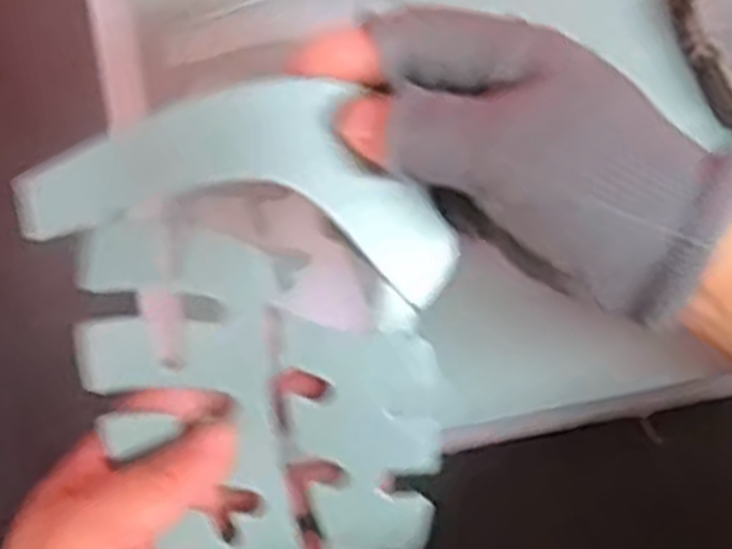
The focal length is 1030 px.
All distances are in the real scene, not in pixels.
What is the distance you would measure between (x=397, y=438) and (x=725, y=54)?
237 millimetres

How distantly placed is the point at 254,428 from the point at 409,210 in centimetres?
8.2

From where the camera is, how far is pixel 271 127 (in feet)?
1.018

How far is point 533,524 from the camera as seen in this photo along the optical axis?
0.629 m

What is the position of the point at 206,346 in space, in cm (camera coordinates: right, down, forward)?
(-5.0, 2.2, 31.4)

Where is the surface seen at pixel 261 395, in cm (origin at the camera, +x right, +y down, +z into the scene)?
(-3.3, 3.8, 31.7)

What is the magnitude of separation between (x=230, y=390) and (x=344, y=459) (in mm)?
43

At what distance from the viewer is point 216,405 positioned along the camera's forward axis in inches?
12.37

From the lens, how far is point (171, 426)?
12.19 inches

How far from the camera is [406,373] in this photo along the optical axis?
32.3 centimetres

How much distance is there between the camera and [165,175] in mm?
307

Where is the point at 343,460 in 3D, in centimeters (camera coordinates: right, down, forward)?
(-0.8, 5.9, 32.6)

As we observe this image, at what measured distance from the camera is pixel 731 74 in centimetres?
44.8

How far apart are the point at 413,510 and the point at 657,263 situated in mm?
109

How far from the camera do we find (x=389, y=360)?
0.322 meters

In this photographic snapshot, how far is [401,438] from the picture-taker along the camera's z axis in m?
0.326
